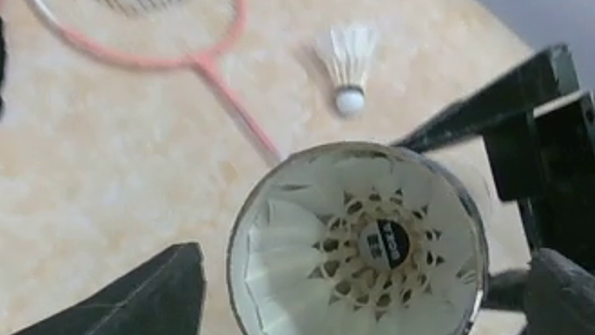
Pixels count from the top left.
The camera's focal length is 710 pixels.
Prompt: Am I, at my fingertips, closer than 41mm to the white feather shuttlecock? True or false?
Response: False

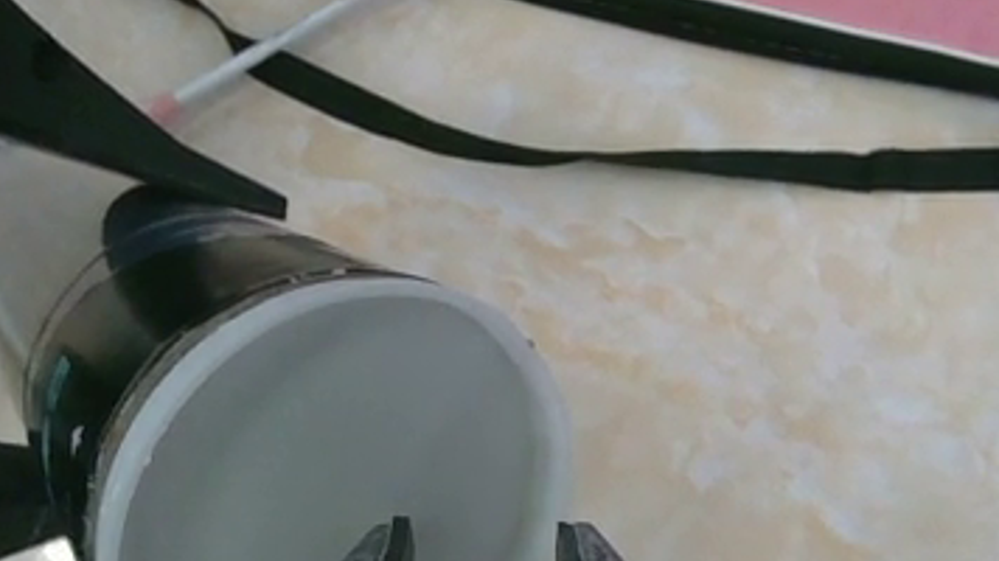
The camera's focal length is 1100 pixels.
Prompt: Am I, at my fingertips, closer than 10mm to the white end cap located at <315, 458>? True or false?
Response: False

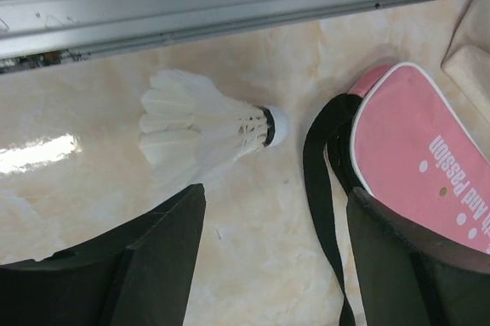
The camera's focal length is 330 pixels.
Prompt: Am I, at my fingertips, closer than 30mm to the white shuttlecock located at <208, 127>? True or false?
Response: False

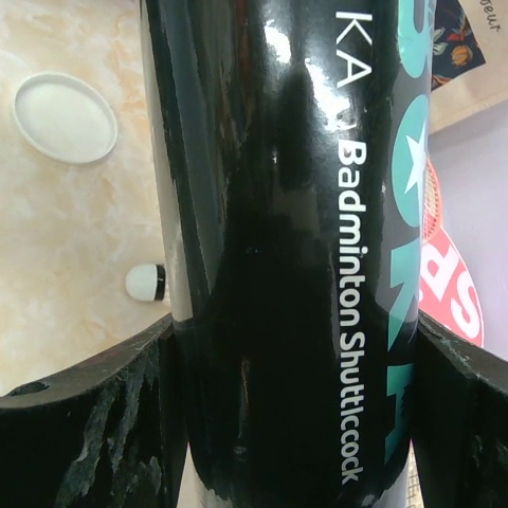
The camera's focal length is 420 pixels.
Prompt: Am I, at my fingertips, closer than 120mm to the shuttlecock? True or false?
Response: False

